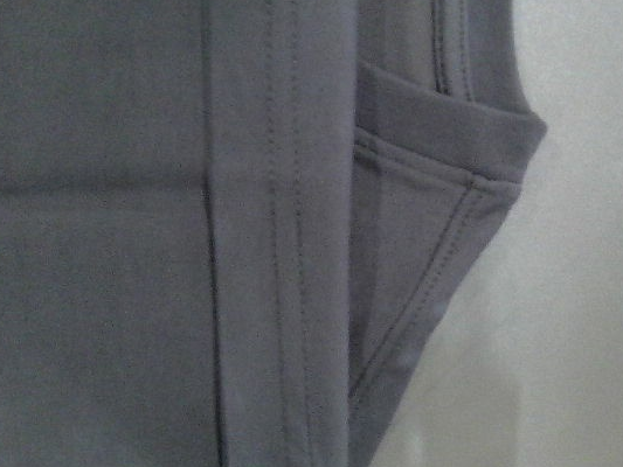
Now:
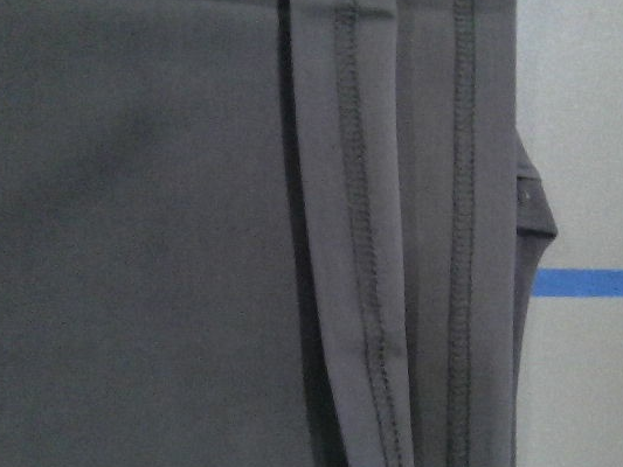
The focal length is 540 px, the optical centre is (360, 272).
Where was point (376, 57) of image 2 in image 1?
out of view
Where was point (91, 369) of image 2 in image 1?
out of view
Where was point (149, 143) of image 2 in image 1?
out of view
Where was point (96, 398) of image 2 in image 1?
out of view
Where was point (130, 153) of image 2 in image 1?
out of view
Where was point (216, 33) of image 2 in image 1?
out of view
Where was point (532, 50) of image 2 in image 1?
out of view
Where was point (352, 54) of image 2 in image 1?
out of view
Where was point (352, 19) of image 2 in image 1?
out of view
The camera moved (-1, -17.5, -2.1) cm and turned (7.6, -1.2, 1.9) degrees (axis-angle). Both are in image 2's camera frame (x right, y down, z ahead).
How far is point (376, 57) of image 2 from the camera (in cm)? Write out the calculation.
Match in image 1: out of view, so can't triangulate
Estimated depth ≈ 18.0 cm
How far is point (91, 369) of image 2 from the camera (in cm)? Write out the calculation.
Match in image 1: out of view, so can't triangulate
Estimated depth ≈ 16.0 cm
